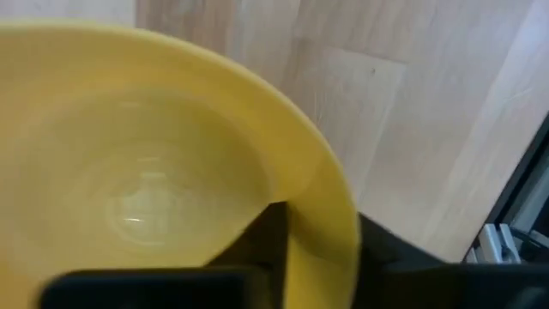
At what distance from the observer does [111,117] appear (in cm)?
8.4

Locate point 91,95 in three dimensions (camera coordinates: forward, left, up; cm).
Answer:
(7.9, 5.3, 1.8)

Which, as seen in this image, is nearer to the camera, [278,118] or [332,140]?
[278,118]

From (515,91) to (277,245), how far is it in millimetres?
139

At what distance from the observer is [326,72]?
0.099m

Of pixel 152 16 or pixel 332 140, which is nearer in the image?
pixel 152 16

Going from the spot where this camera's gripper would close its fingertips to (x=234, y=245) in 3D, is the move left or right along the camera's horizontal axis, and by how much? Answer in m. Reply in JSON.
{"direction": "left", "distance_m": 0.020}

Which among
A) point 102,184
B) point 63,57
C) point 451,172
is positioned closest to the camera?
point 63,57

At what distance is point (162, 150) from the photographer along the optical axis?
3.65 inches

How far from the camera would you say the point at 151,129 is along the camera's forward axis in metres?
0.088

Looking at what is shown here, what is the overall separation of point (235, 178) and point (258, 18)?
53 millimetres

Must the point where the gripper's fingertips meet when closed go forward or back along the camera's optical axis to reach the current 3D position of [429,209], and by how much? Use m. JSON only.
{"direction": "forward", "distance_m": 0.038}

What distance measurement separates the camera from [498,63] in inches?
4.74

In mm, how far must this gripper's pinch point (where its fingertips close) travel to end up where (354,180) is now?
30

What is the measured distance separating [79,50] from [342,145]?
0.302ft

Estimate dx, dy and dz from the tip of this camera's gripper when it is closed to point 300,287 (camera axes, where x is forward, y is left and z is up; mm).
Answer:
(-21, 2, -22)

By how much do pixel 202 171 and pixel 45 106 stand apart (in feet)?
0.157

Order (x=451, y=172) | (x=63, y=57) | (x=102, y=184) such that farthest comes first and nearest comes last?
(x=451, y=172)
(x=102, y=184)
(x=63, y=57)

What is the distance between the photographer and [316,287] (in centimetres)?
8.5

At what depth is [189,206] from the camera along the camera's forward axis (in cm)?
10.3

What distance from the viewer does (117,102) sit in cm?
8.2

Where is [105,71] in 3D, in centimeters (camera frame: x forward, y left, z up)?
(7.5, 4.7, 2.3)

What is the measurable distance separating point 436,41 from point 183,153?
0.104m

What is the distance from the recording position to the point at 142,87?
0.080 meters

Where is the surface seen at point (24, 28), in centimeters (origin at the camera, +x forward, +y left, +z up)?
(6.7, 6.2, 3.2)

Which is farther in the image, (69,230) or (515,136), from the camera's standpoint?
(515,136)

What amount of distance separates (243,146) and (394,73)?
66mm
